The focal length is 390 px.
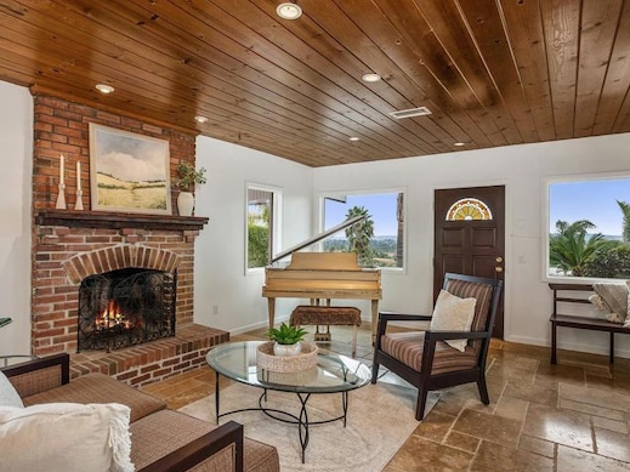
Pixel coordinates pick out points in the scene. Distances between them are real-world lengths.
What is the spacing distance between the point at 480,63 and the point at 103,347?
3949 mm

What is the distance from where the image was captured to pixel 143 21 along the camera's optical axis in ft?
7.34

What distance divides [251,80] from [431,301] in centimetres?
392

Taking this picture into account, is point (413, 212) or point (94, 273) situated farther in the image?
point (413, 212)

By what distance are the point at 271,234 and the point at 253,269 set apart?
2.39 feet

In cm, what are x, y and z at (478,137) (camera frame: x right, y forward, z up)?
(194, 465, 116)

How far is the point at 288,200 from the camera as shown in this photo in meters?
6.18

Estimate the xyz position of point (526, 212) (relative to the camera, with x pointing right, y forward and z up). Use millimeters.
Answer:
(2669, 4935, 291)

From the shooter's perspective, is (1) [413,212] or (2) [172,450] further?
(1) [413,212]

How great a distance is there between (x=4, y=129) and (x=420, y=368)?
376 cm

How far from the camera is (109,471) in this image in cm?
114

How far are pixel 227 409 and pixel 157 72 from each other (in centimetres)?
258

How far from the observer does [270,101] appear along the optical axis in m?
3.52

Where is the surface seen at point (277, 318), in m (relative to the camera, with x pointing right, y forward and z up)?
(-0.57, 6.06, -1.27)

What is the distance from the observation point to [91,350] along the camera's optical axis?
3667 millimetres

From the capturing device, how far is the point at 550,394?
130 inches

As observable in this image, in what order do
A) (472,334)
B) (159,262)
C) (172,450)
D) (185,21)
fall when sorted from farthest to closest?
1. (159,262)
2. (472,334)
3. (185,21)
4. (172,450)

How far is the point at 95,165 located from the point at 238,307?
2.49 metres

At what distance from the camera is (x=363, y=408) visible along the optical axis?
3033 millimetres

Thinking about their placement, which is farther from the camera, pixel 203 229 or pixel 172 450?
pixel 203 229

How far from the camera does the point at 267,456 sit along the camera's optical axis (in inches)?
63.7

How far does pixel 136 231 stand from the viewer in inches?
158

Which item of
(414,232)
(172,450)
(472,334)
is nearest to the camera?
(172,450)
